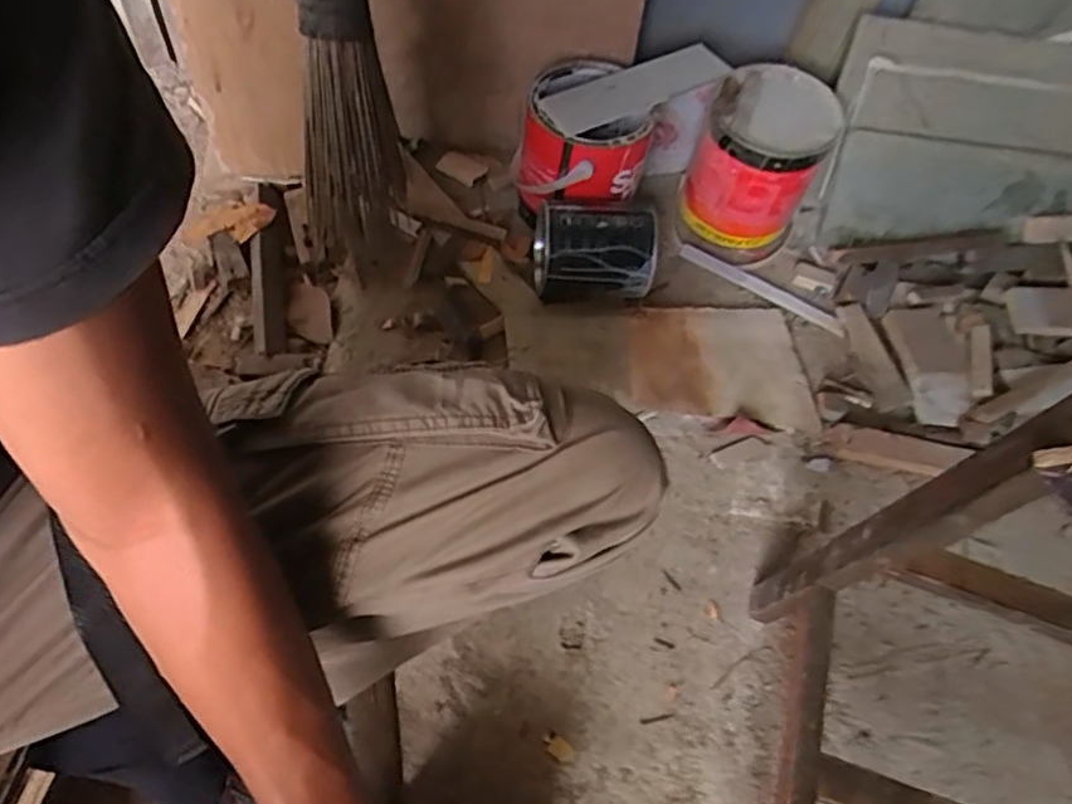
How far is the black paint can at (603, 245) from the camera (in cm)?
81.8
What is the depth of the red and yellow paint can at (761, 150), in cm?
88.5
